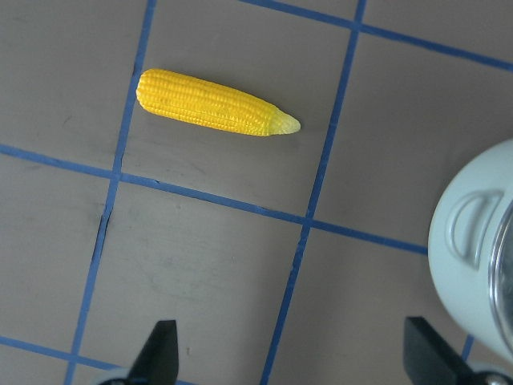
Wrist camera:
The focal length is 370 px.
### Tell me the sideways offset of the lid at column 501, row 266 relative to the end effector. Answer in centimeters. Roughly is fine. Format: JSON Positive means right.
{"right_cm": 20}

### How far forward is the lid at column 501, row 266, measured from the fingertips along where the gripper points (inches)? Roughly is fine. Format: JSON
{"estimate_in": 7}

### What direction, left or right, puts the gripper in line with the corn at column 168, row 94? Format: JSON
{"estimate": "left"}

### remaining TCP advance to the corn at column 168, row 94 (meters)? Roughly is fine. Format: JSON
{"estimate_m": 0.25}

